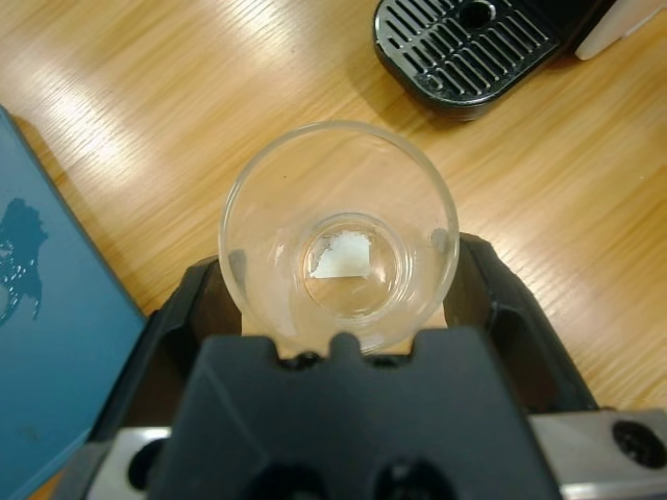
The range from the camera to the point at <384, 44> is 16 centimetres.
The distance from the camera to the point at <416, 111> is 18 centimetres.
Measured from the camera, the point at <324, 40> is 19 centimetres away.
